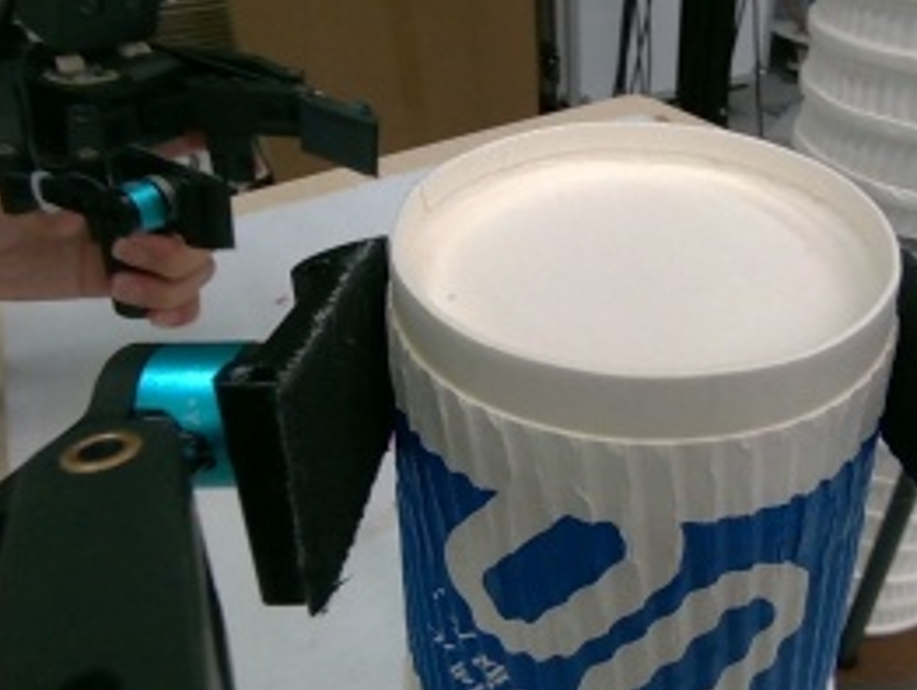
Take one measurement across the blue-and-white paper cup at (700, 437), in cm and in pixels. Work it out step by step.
Physical size: about 5.3 cm
Edges: (398, 434), (874, 440)
Size in pixels = sqrt((874 - 398)^2 + (440 - 434)^2) = 476 px
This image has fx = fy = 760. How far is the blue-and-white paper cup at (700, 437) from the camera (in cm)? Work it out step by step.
Depth = focal length * physical size / size in pixels = 760 * 5.3 / 476 = 8.5 cm
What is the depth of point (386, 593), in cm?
28.6
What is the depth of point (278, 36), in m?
1.769
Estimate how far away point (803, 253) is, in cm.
9.0
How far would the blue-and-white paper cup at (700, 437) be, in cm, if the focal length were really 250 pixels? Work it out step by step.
Depth = focal length * physical size / size in pixels = 250 * 5.3 / 476 = 2.8 cm
